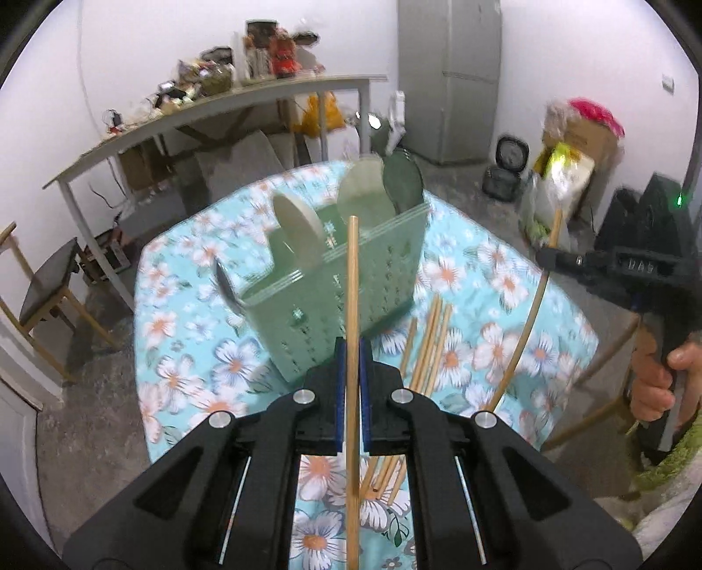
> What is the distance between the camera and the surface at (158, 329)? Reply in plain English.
It's 292 mm away.
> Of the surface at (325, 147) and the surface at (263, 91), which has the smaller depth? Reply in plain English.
The surface at (263, 91) is the nearer one.
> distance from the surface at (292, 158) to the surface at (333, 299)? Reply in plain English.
Roughly 1333 mm in a straight line.
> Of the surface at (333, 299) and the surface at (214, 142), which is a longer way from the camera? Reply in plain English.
I'd go with the surface at (214, 142).
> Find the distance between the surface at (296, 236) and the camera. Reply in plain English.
It's about 180 mm away.
